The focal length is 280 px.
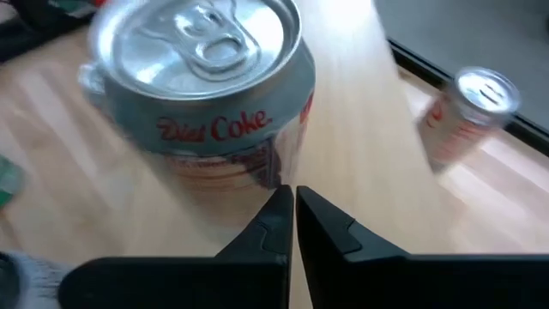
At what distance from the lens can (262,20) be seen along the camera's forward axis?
9.5cm

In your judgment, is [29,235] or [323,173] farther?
[29,235]

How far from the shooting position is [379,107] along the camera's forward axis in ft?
0.710

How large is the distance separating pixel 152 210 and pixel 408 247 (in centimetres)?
27.0

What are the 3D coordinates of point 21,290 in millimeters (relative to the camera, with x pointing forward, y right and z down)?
(143, -130, 72)

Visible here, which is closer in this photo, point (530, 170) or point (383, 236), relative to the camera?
point (383, 236)

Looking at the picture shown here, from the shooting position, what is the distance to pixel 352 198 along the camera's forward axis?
17.9 cm

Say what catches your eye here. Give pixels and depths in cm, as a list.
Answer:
- Diet Coke can [206, 94]: 8.3 cm

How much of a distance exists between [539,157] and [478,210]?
0.131m

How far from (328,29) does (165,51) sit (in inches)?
8.20

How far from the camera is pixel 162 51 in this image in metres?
0.092

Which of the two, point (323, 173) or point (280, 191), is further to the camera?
point (323, 173)

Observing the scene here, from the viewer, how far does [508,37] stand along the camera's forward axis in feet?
5.416

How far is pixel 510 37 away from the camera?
1.651 meters

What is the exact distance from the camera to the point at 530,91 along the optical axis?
1443 millimetres

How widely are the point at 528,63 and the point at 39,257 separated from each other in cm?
217.7

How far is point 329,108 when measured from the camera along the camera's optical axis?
215mm

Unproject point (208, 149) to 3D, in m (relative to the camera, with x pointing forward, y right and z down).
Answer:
(0.090, -0.021, -0.001)
